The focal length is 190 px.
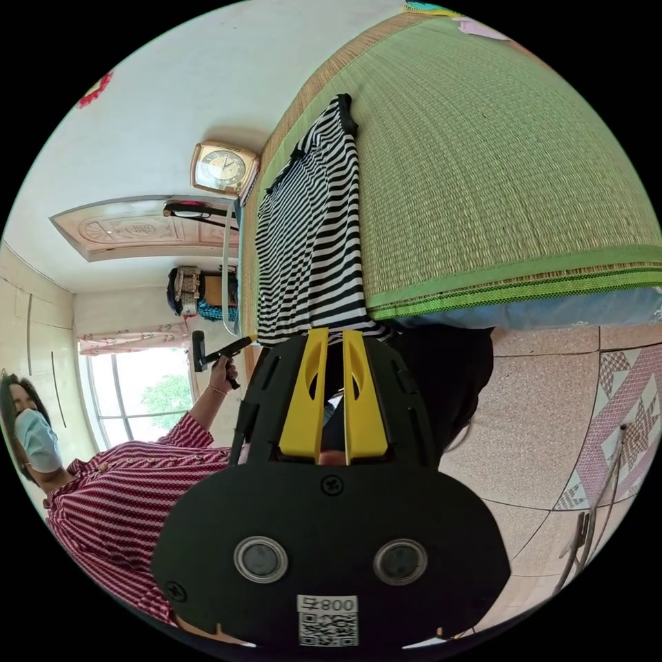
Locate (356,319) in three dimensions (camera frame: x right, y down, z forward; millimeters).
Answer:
(35, -25, 285)

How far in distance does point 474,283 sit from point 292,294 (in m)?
0.404

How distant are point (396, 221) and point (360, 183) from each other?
12.8 cm

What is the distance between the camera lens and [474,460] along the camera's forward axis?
0.629 meters

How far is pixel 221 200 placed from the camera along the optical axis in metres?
1.126

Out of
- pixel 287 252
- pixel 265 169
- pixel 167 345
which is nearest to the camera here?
pixel 287 252

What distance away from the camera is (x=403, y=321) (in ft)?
0.887

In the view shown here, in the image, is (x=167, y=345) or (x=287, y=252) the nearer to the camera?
(x=287, y=252)

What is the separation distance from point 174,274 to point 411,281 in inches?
113.02

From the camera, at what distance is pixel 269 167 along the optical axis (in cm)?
68.5

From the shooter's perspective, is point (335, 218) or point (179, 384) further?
point (179, 384)

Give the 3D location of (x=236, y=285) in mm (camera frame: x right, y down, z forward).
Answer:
(-1355, -712, 2433)

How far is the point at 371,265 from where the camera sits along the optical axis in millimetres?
261

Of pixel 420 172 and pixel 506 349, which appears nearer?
pixel 420 172

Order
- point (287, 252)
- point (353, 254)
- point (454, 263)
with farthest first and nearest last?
1. point (287, 252)
2. point (353, 254)
3. point (454, 263)

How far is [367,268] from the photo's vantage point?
26.8cm

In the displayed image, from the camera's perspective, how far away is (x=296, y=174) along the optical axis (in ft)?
1.536

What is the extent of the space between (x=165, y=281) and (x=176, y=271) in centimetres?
73.0

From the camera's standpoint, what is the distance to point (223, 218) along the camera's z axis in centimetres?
128.2

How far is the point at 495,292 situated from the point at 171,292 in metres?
2.927

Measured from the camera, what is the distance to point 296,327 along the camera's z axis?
17.12 inches

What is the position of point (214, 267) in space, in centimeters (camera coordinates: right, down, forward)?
(-168.4, -97.4, 231.6)

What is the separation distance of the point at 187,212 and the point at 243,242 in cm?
70.0
